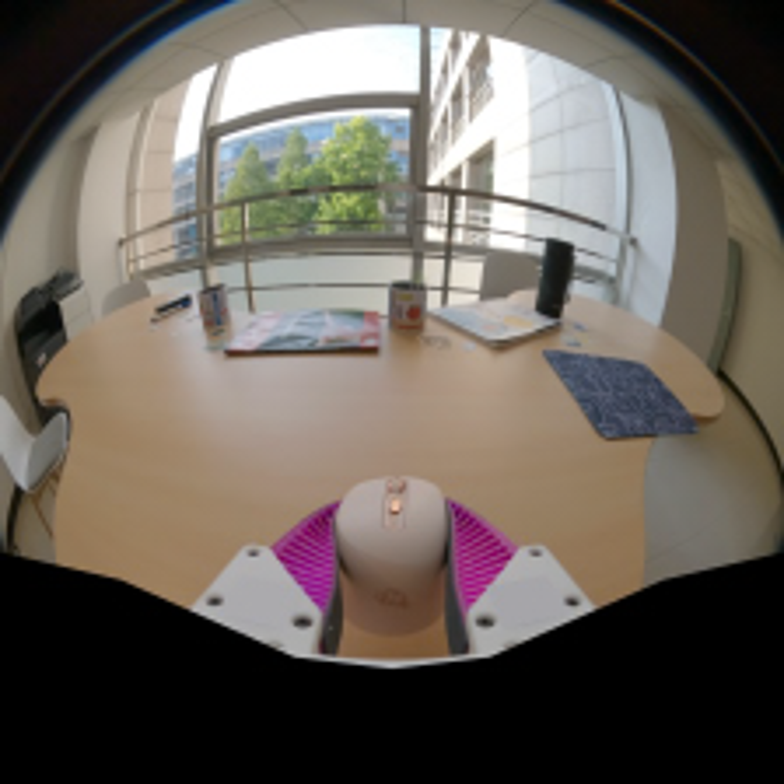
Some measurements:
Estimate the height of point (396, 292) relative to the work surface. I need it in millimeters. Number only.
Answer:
79
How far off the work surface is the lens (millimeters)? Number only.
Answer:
224
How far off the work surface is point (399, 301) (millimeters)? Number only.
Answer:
62
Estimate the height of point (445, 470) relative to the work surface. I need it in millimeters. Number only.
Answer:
0
